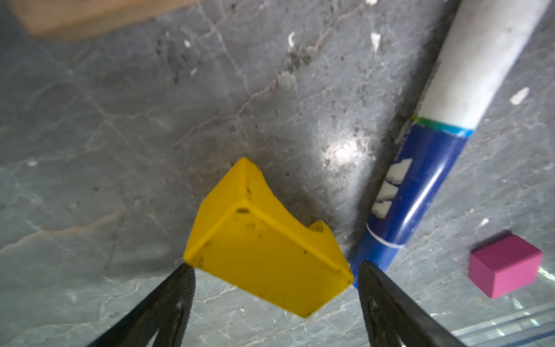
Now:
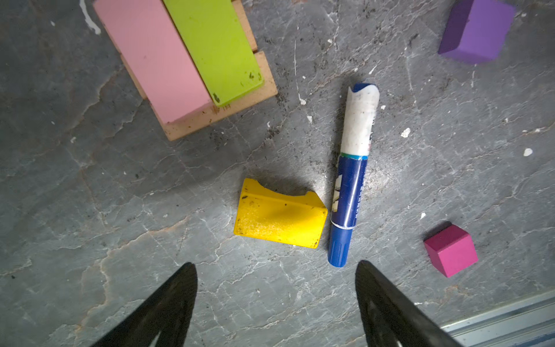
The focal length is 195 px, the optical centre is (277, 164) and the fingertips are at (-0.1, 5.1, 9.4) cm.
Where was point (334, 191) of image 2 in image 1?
[383, 183]
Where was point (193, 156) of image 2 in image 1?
[120, 90]
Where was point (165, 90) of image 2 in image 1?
out of view
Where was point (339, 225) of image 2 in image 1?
[385, 240]
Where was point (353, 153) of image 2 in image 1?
[451, 123]
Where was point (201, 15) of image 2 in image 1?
out of view
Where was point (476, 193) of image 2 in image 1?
out of view
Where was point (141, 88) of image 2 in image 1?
out of view
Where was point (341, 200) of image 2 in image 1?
[398, 203]
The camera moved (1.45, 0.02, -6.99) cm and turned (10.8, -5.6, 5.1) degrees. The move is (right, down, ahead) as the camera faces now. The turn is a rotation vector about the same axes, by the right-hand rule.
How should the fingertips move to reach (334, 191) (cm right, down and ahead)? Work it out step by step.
Match in image 1: (383, 183)
Lens distortion: small
Without the rotation = (383, 183) rotated by (-10.8, 5.6, -5.1) degrees = (417, 212)
Disparity in x = 417 - 334 = 83 px
Pixels from centre = 417 - 277 = 140 px
Depth = (focal length × move right - pixels from centre × move ahead) / disparity = (195 × 1.45 - 140 × (-6.99)) / 83 = (282.75 - (-978.6)) / 83 = 1261.35 / 83 = 15.2 cm
Right of the camera = (x - centre x) × depth / focal length = (334 - 277) × 15.2 / 195 = 4.4 cm
Down from the camera = (y - centre y) × depth / focal length = (191 - 164) × 15.2 / 195 = 2.1 cm
From the fingertips = (right, down, depth) - fingertips = (4.4, 2.1, 15.2) - (-0.1, 5.1, 9.4) = (4.5, -3.0, 5.8) cm
Between the fingers? no
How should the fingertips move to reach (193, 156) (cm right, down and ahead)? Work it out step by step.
Match in image 1: (120, 90)
Lens distortion: small
Without the rotation = (120, 90) rotated by (-10.8, 5.6, -5.1) degrees = (151, 145)
Disparity in x = 151 - 193 = -42 px
Pixels from centre = 151 - 277 = -126 px
Depth = (focal length × move right - pixels from centre × move ahead) / disparity = (195 × 1.45 - (-126) × (-6.99)) / (-42) = (282.75 - 880.74) / (-42) = -597.99 / (-42) = 14.2 cm
Right of the camera = (x - centre x) × depth / focal length = (193 - 277) × 14.2 / 195 = -6.1 cm
Down from the camera = (y - centre y) × depth / focal length = (156 - 164) × 14.2 / 195 = -0.6 cm
From the fingertips = (right, down, depth) - fingertips = (-6.1, -0.6, 14.2) - (-0.1, 5.1, 9.4) = (-6.0, -5.7, 4.8) cm
Between the fingers? no
